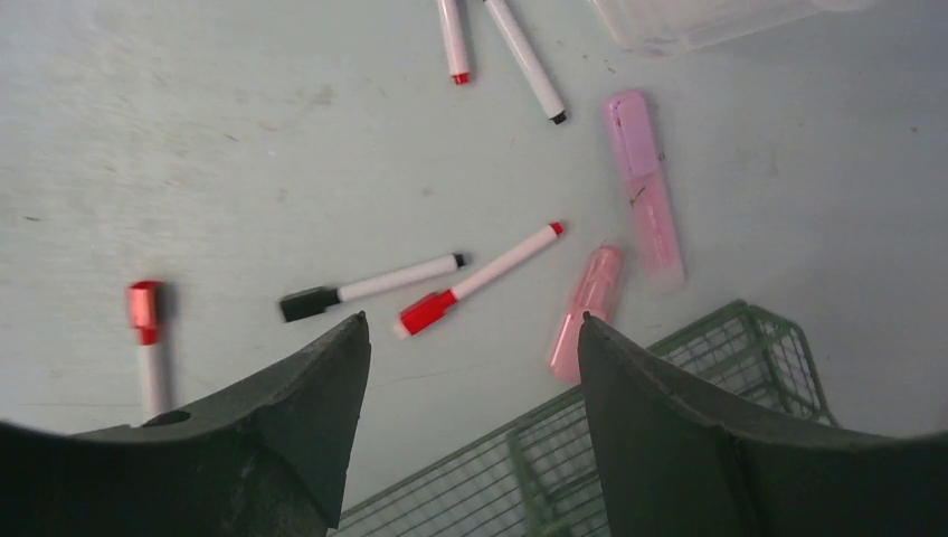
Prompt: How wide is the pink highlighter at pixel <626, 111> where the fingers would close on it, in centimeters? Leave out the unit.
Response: 2.1

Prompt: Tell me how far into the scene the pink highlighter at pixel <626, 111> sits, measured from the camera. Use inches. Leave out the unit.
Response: 9.8

